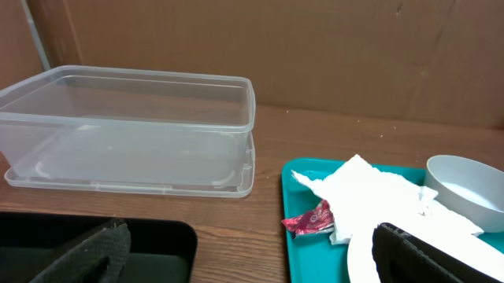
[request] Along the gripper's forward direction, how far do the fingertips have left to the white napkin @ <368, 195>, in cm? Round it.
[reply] 20 cm
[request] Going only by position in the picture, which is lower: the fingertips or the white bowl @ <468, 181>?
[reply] the fingertips
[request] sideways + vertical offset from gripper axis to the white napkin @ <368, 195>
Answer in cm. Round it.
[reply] 15 cm right / 14 cm down
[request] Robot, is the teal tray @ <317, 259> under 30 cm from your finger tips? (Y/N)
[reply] Y
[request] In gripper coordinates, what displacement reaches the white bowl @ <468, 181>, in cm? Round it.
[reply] 32 cm right / 15 cm down / 25 cm forward
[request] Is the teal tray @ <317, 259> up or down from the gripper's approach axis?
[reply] down
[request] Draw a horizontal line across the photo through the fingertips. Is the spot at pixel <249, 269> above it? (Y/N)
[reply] N
